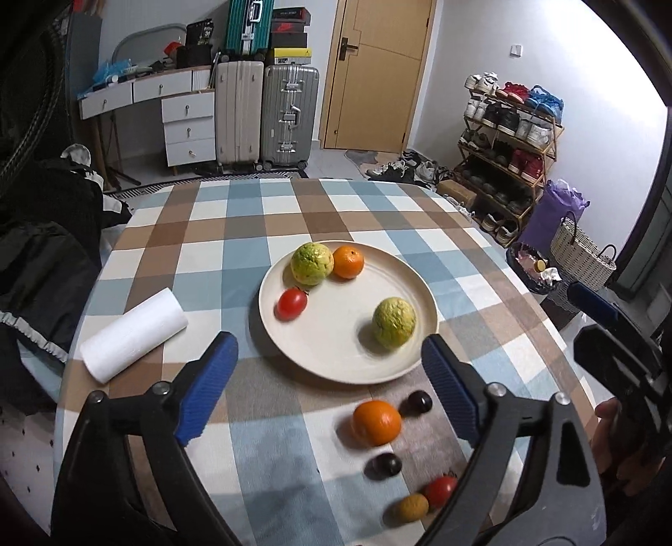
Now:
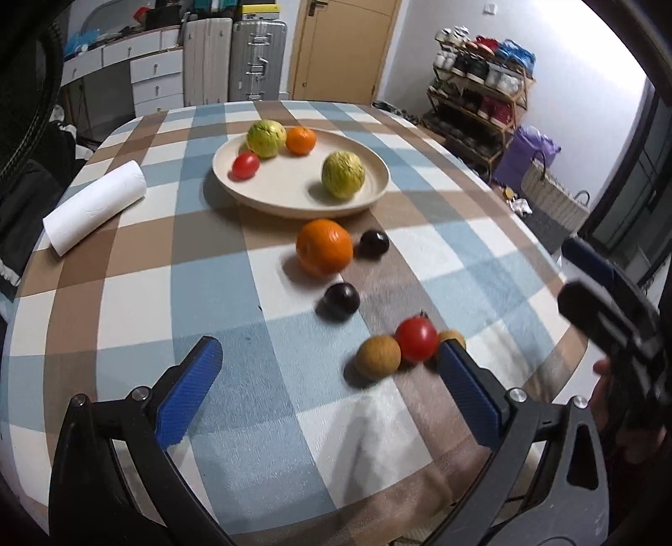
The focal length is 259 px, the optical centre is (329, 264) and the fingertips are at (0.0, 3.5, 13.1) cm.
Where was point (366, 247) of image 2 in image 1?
[412, 407]
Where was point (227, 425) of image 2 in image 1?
out of view
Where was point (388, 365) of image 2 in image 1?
[418, 513]
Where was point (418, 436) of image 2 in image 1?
out of view
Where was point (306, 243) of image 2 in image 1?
[362, 427]
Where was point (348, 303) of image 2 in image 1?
[392, 469]
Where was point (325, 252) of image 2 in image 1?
[377, 435]
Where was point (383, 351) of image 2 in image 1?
[415, 509]
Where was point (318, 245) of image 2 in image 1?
[371, 429]
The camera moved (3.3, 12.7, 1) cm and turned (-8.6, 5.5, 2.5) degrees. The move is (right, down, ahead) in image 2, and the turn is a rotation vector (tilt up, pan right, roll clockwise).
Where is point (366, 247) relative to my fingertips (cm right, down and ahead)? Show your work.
Match in image 1: (412, 407)
Lens distortion: too large to triangulate
Estimated depth ≈ 24.8 cm
Right of the camera = (x − centre x) × depth / focal length = (366 − 329) × 24.8 / 259 = 3.5 cm
Down from the camera = (y − centre y) × depth / focal length = (247 − 264) × 24.8 / 259 = -1.6 cm
Offset = (right, down, depth) − fingertips = (3.5, -1.6, 24.8) − (0.0, 3.5, 13.1) = (3.5, -5.1, 11.7) cm
Between the fingers? no
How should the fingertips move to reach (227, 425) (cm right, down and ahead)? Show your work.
Match in image 1: out of view, so can't triangulate
Estimated depth ≈ 13.4 cm
Right of the camera ≈ -6.6 cm
Down from the camera ≈ 10.4 cm
Offset = (right, down, depth) − fingertips = (-6.6, 10.4, 13.4) − (0.0, 3.5, 13.1) = (-6.6, 6.9, 0.3) cm
Between the fingers? no
